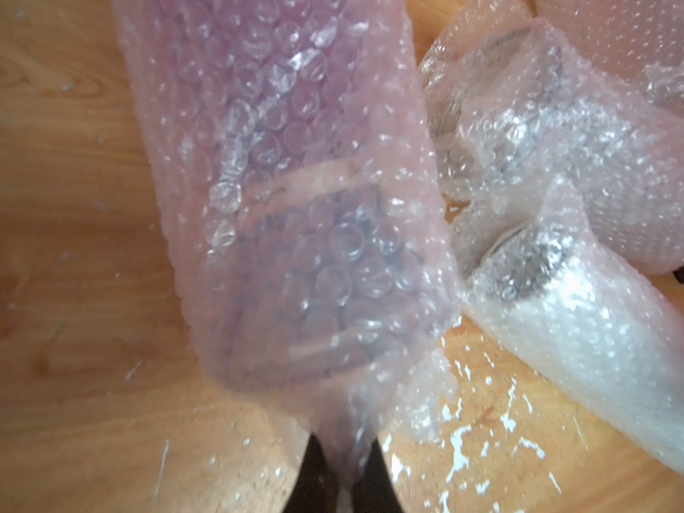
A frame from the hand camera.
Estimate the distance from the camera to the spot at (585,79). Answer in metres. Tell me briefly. It's roughly 0.151m from the lens.
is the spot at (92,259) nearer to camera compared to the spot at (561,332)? yes
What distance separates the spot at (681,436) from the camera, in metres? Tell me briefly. It's about 0.183m away.
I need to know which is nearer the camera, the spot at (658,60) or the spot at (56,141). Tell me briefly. The nearer one is the spot at (56,141).
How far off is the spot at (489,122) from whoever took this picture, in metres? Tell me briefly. Close to 0.154m.
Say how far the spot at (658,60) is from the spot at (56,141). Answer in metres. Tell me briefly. The distance is about 0.434m.
